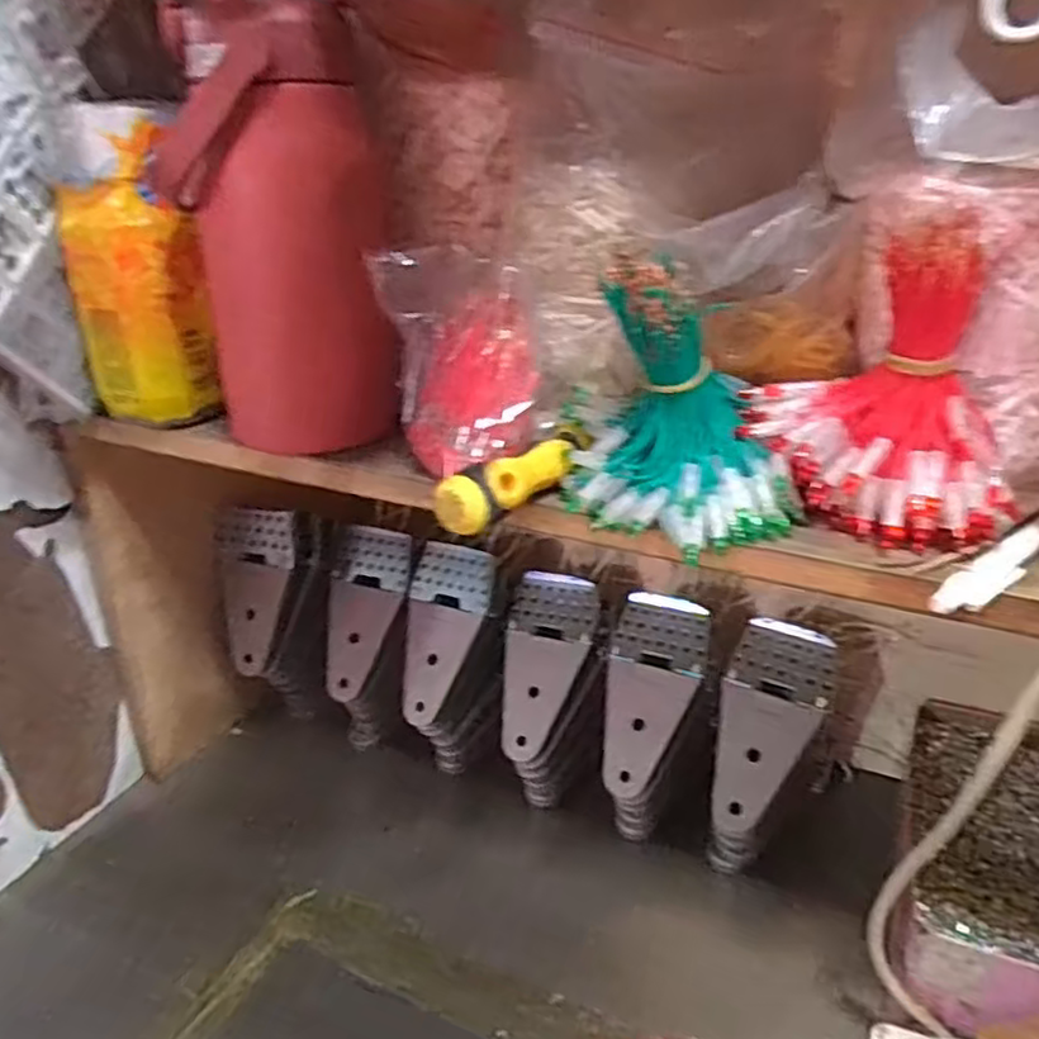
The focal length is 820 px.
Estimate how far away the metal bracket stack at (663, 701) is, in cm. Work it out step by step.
Edge pixels: (657, 593), (646, 840)
True size ≈ 17.6 cm
Size in pixels = √((657 − 646)² + (840 − 593)²) = 247 px
Distance = focal length × true size ÷ size in pixels = 820 × 17.6 ÷ 247 = 58.4 cm
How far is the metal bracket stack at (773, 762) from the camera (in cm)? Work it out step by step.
Edge pixels: (778, 619), (732, 875)
True size ≈ 17.6 cm
Size in pixels = √((778 − 732)² + (875 − 619)²) = 260 px
Distance = focal length × true size ÷ size in pixels = 820 × 17.6 ÷ 260 = 55.5 cm
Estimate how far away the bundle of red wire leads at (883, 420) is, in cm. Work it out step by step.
Edge pixels: (946, 215), (946, 554)
True size ≈ 14.1 cm
Size in pixels = 554 − 215 = 339 px
Distance = focal length × true size ÷ size in pixels = 820 × 14.1 ÷ 339 = 34.1 cm
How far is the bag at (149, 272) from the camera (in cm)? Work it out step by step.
Edge pixels: (111, 133), (170, 427)
True size ≈ 16.7 cm
Size in pixels = √((170 − 111)² + (427 − 133)²) = 300 px
Distance = focal length × true size ÷ size in pixels = 820 × 16.7 ÷ 300 = 45.6 cm
